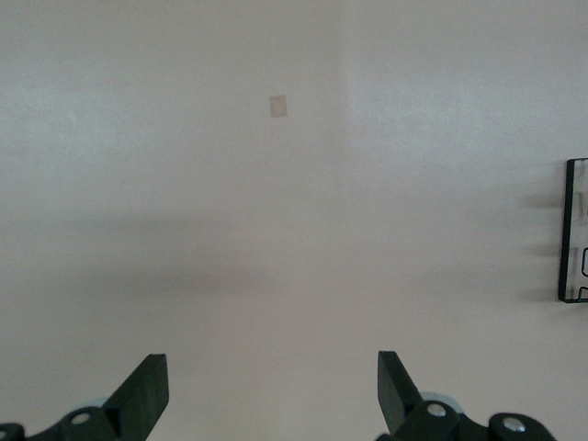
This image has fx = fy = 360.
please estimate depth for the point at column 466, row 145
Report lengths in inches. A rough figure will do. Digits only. 21
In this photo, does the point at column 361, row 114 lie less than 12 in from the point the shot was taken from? no
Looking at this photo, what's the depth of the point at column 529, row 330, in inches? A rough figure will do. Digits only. 23
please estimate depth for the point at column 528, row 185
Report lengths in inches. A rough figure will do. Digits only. 21
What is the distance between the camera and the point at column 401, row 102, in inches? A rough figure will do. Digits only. 20
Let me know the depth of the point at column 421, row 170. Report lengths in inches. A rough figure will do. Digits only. 21
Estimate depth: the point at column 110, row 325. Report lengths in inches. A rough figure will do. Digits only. 22
